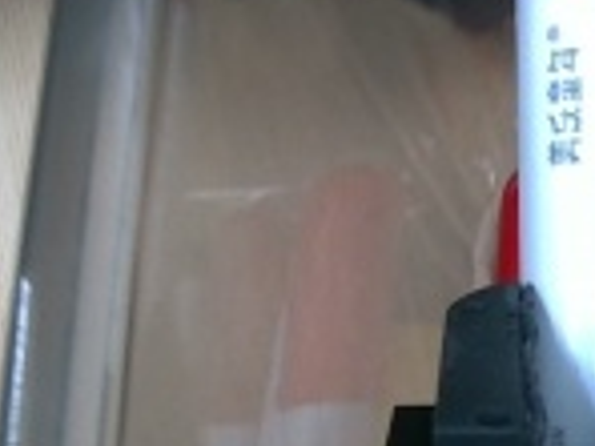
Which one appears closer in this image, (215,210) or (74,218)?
(74,218)

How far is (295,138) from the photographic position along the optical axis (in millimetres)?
216

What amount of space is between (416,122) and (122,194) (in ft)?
0.47

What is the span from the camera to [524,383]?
0.257 feet

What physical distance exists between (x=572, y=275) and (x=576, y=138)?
0.02 m

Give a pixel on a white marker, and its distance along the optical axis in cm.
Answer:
(576, 174), 10.6 cm

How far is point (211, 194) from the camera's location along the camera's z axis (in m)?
0.22

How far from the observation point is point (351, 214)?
20.6 centimetres

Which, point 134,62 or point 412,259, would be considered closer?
point 134,62

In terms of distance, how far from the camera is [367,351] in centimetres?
19.4

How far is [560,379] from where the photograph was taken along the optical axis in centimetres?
9.6

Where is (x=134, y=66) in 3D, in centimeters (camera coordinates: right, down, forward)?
(-1.2, -1.3, 7.7)

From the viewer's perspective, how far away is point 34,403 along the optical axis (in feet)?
0.23

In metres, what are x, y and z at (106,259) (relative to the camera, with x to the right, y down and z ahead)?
(-0.014, 0.003, 0.072)

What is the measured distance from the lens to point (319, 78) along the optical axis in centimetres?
21.8

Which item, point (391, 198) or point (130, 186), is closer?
point (130, 186)

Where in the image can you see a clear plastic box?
(98, 214)

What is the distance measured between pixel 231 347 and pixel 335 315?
0.082 ft

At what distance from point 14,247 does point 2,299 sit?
0.043 ft
